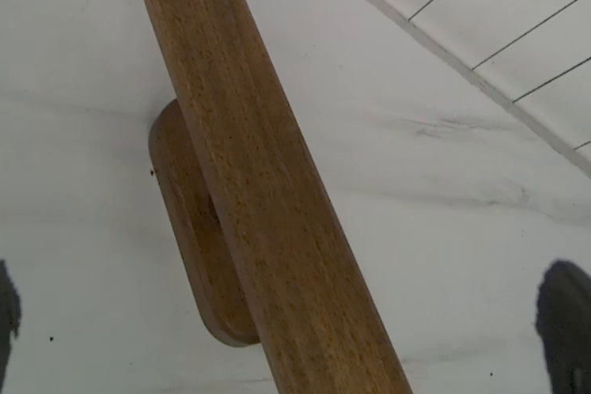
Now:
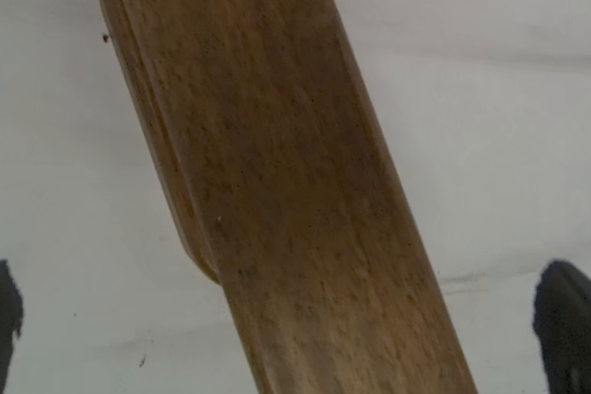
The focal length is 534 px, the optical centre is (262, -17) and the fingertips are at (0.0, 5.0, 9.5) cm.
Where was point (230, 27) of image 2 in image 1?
[246, 132]
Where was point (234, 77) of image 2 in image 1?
[249, 157]
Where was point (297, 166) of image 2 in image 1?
[283, 202]
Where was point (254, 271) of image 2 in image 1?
[275, 293]
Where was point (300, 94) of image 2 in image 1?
[282, 166]
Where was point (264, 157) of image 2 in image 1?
[266, 198]
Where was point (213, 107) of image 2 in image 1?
[239, 173]
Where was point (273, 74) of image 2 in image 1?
[268, 156]
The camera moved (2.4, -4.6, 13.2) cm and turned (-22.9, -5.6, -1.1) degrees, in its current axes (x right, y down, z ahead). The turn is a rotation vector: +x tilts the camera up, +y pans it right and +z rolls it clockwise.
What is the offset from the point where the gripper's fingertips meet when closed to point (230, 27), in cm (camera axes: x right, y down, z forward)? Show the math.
Same point in image 1: (246, 132)
Lens distortion: small, but non-square pixels can throw off triangulation
Depth by eye ~ 12.9 cm
Right of the camera = (x - centre x) * depth / focal length = (230 - 262) * 12.9 / 534 = -0.8 cm
Down from the camera = (y - centre y) * depth / focal length = (27 - (-17)) * 12.9 / 534 = 1.1 cm
Offset = (right, down, depth) - fingertips = (-0.8, 1.1, 12.9) - (0.0, 5.0, 9.5) = (-0.8, -3.9, 3.4) cm
If I closed now, would that point be between the fingertips? no
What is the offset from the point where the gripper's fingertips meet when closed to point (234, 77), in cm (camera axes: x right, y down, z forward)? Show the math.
Same point in image 1: (249, 157)
Lens distortion: small, but non-square pixels can throw off triangulation
Depth by eye ~ 12.7 cm
Right of the camera = (x - centre x) * depth / focal length = (234 - 262) * 12.7 / 534 = -0.7 cm
Down from the camera = (y - centre y) * depth / focal length = (77 - (-17)) * 12.7 / 534 = 2.2 cm
Offset = (right, down, depth) - fingertips = (-0.7, 2.2, 12.7) - (0.0, 5.0, 9.5) = (-0.7, -2.8, 3.2) cm
If I closed now, would that point be between the fingertips? no
